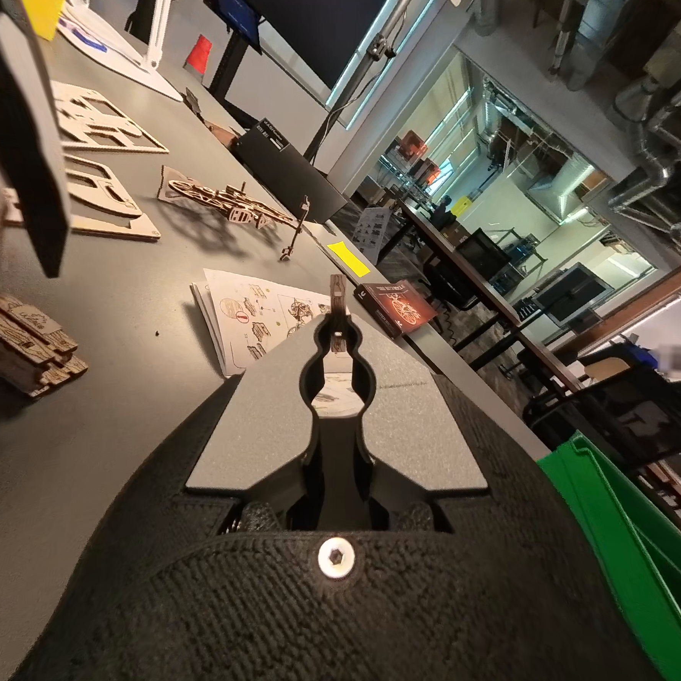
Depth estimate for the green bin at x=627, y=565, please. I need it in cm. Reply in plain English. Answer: That's 18.1 centimetres.
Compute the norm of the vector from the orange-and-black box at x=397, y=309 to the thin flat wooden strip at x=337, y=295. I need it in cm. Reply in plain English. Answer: Roughly 35.1 centimetres.
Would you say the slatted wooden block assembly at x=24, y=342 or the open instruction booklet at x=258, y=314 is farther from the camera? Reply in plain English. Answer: The open instruction booklet, it's more distant.
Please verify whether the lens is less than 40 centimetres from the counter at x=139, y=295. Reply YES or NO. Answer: YES
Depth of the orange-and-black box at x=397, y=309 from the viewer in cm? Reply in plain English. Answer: 47.5 centimetres, roughly.
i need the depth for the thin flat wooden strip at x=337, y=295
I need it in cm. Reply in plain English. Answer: Around 13.7 centimetres.
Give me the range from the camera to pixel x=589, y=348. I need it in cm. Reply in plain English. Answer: 442.3 centimetres or so.
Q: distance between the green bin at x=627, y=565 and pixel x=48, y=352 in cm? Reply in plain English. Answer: That's roughly 31.7 centimetres.
